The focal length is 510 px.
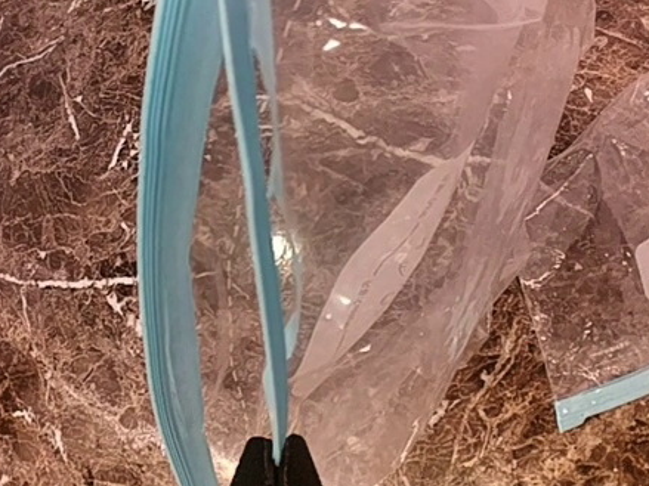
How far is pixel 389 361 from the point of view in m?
0.252

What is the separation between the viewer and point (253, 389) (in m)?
0.287

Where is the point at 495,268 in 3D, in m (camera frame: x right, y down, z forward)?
(0.087, 0.014, 0.248)

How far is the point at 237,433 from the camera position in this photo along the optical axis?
0.284 m

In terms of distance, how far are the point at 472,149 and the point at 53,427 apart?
352mm

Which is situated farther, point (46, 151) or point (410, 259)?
point (46, 151)

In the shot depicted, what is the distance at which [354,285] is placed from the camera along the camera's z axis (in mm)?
263

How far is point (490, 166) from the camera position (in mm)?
257

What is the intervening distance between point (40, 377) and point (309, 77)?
0.304 meters

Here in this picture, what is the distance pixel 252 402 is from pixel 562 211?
7.91 inches

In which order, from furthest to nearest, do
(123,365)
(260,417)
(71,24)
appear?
(71,24) → (123,365) → (260,417)

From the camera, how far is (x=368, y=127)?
0.918 ft

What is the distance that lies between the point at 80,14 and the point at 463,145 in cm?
39.1

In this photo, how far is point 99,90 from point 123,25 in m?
0.065

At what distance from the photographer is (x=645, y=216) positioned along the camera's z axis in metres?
0.226

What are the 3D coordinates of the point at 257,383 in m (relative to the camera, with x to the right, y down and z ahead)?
(-0.038, 0.082, 0.287)

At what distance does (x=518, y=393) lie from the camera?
23.7 cm

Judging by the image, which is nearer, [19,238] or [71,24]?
[19,238]

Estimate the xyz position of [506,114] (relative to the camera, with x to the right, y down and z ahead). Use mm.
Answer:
(100, -68, 259)

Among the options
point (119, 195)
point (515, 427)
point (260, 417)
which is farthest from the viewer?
point (119, 195)

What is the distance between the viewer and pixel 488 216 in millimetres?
252

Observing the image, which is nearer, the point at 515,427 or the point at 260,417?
the point at 515,427

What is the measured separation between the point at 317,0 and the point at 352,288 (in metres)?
0.179
